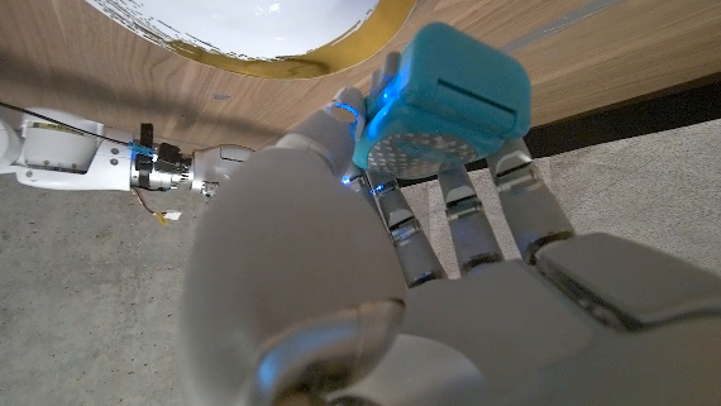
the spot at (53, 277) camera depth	602 mm.
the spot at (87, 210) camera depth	650 mm.
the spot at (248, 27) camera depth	261 mm.
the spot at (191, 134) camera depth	547 mm.
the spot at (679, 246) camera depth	329 mm.
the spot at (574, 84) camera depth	361 mm.
